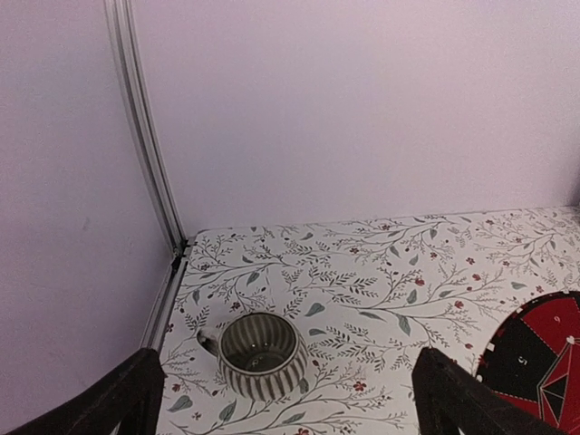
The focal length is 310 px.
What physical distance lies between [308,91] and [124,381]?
45.8 centimetres

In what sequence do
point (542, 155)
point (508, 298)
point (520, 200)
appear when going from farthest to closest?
point (520, 200) > point (542, 155) > point (508, 298)

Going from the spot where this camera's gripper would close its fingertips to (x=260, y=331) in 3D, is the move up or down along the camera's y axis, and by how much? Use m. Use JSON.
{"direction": "down", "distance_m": 0.088}

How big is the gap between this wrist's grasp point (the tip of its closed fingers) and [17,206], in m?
0.30

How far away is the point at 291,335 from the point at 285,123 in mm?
324

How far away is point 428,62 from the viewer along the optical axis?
41.9 centimetres

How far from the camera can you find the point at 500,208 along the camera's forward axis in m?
0.58

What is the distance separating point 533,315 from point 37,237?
66.3 cm

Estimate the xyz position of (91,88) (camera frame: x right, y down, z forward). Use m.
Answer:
(-0.267, -0.170, 0.339)

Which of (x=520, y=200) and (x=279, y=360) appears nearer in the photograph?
(x=279, y=360)

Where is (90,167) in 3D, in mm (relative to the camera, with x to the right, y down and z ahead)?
(-259, -61, 348)

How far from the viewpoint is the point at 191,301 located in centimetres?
45.3

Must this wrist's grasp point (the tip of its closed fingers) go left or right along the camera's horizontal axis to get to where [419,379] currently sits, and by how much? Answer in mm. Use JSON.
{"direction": "right", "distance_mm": 44}

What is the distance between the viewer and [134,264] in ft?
1.48

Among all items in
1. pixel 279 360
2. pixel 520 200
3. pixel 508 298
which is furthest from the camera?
pixel 520 200

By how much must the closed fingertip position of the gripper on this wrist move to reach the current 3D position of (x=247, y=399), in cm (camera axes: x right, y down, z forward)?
(-4.7, 17.0, 22.9)

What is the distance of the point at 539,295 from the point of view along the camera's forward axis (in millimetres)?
383

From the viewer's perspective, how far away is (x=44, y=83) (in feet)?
0.82

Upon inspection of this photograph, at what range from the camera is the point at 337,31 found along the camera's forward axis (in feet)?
1.31

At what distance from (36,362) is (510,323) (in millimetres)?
601

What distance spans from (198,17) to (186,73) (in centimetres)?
9.2

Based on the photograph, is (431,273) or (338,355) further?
(431,273)

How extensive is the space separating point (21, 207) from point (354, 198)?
51.6 centimetres

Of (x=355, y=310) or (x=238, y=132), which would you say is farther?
(x=238, y=132)

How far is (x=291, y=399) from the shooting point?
320mm

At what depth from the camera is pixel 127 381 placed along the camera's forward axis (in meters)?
0.07

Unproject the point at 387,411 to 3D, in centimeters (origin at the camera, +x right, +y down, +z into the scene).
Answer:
(11.5, 22.8, 29.2)
